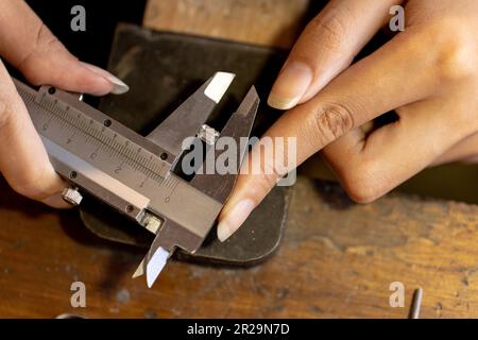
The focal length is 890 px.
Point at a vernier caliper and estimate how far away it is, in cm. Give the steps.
Pixel: (142, 164)
Endpoints: (19, 94), (227, 193)
Apparent size = √((227 - 19)² + (193 - 94)²) = 230 px
Actual size ≈ 9.7 cm
Depth = focal length × actual size / apparent size = 890 × 9.7 / 230 = 37.5 cm
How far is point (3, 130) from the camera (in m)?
0.37
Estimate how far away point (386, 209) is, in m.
0.42
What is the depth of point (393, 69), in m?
0.38
